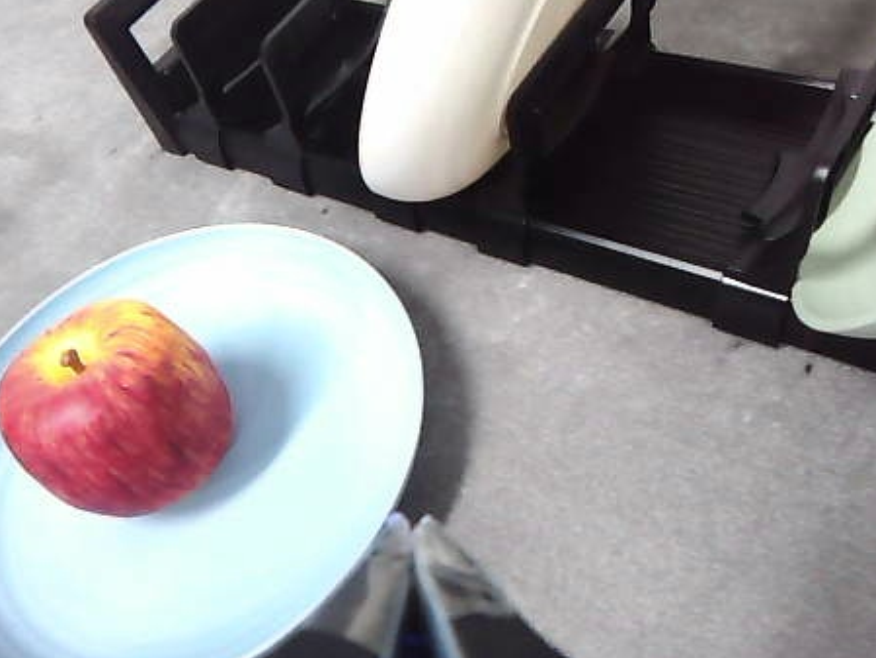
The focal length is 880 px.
Does the apple have a width larger than 0.04 metres? Yes or no?
Answer:
Yes
the rack or the desk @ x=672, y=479 nearer to camera
Answer in a sentence.
Answer:
Checking the rack against the desk, the one with less depth is the desk.
The cream plate is how far from the camera? Give it in m. Tell me briefly.
Answer:
The camera depth at the cream plate is 0.238 metres.
If I'm looking through this camera, how far away is the apple? Give it in m. Answer in a sentence.
Answer:
Along the camera's viewing axis, the apple is 0.278 metres out.
